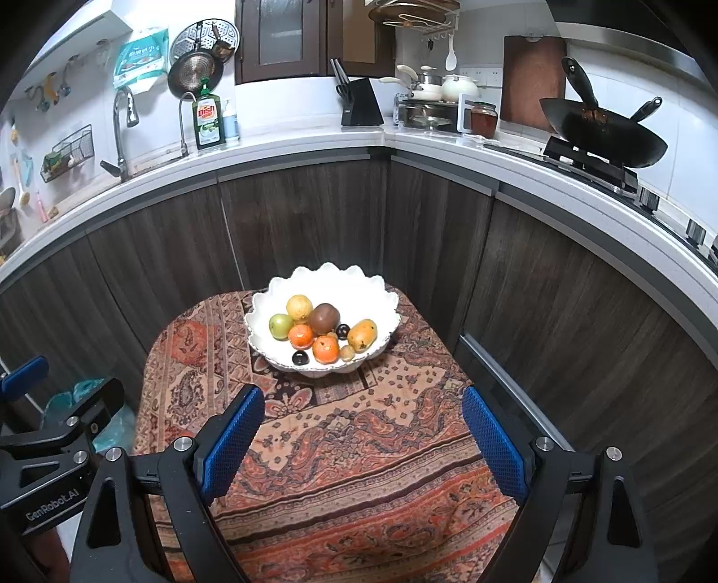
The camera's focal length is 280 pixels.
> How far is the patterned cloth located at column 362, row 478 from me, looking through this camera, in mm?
322
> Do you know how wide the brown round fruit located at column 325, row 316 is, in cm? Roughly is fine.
6
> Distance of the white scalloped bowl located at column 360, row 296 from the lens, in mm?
579
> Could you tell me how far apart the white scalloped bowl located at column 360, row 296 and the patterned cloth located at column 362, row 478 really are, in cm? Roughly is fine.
36
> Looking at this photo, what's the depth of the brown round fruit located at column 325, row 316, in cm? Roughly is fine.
50
